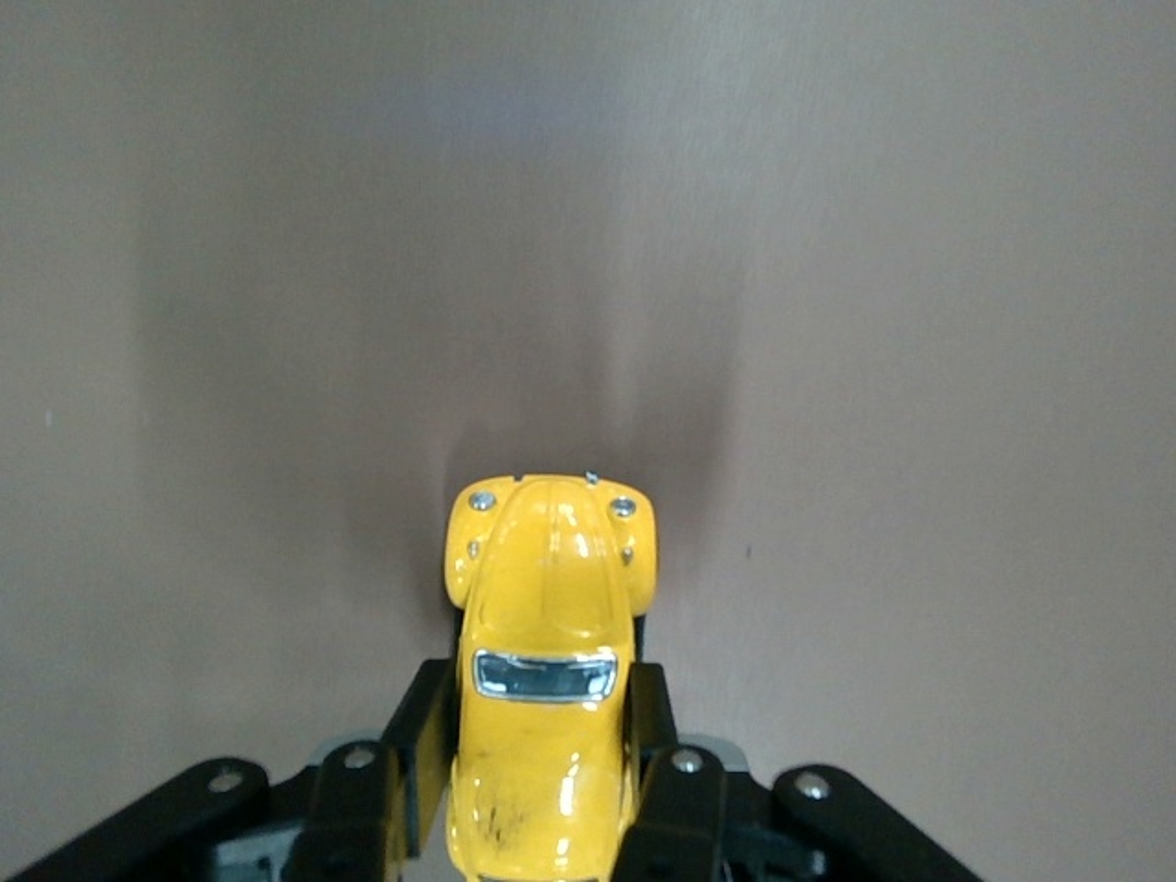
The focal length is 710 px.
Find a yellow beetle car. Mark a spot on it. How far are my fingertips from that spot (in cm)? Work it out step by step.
Where the fingertips would meet: at (545, 702), depth ≈ 16.4 cm
Yellow beetle car: at (548, 699), depth ≈ 13.9 cm
Ahead = object depth - fingertip depth = 13.9 - 16.4 = -2.5 cm
Right of the fingertips ≈ 0.2 cm
Down from the fingertips ≈ -1.0 cm
Distance = sqrt(ahead^2 + right^2 + down^2) = sqrt((-2.5)^2 + 0.2^2 + (-1.0)^2) = 2.7 cm
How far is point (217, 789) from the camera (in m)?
0.11
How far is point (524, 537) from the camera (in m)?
0.14
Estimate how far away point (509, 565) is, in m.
0.14
